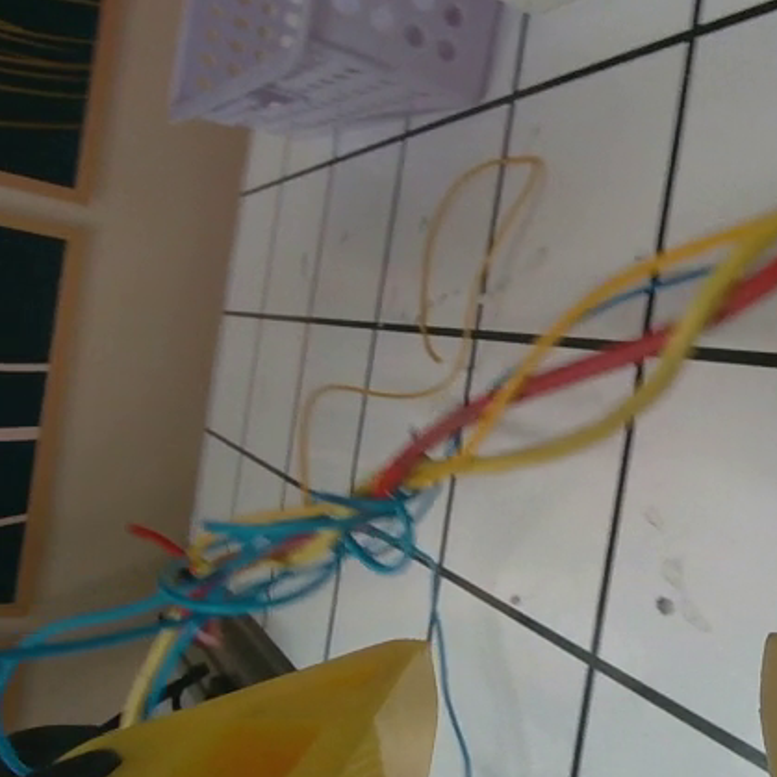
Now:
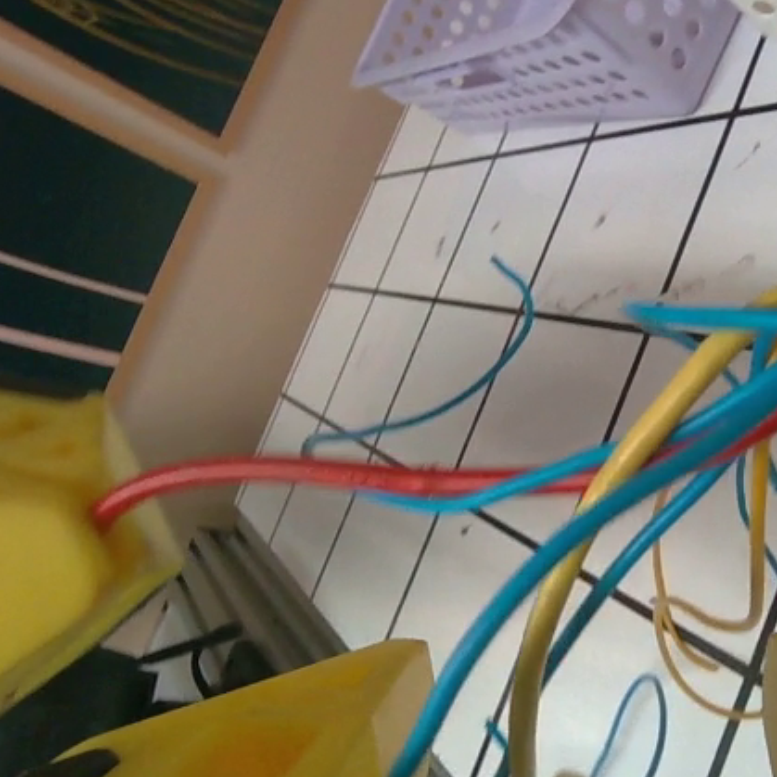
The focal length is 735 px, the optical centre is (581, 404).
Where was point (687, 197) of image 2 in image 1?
[487, 191]
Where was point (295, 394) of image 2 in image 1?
[216, 427]
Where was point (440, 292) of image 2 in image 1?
[312, 310]
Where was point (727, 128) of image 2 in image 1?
[511, 113]
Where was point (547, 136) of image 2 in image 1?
[370, 136]
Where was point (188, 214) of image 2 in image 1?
[65, 273]
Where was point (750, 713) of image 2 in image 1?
[595, 696]
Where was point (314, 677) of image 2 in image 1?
on the gripper
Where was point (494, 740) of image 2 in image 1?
hidden
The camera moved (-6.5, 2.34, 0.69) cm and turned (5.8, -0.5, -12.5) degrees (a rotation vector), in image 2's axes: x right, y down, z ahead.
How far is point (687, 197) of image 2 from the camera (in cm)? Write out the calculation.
Match in image 1: (487, 191)
Lens distortion: small
With the camera's turn undone = (487, 191) rotated by (-5.8, 0.5, 12.5) degrees = (535, 255)
Shift in x = 535 − 687 = -152 px
Pixels from centre = 535 − 581 = -46 px
Depth = (focal length × move right − pixels from centre × move ahead) ÷ shift = (735 × (-6.5) − (-46) × 0.69) ÷ (-152) = (-4777.5 − (-31.74)) ÷ (-152) = -4745.76 ÷ (-152) = 31.2 cm
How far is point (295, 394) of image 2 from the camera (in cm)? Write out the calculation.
Match in image 1: (216, 427)
Lens distortion: small
With the camera's turn undone = (216, 427) rotated by (-5.8, 0.5, 12.5) degrees = (218, 422)
Shift in x = 218 − 295 = -77 px
Pixels from centre = 218 − 581 = -363 px
Depth = (focal length × move right − pixels from centre × move ahead) ÷ shift = (735 × (-6.5) − (-363) × 0.69) ÷ (-77) = (-4777.5 − (-250.47)) ÷ (-77) = -4527.03 ÷ (-77) = 58.8 cm
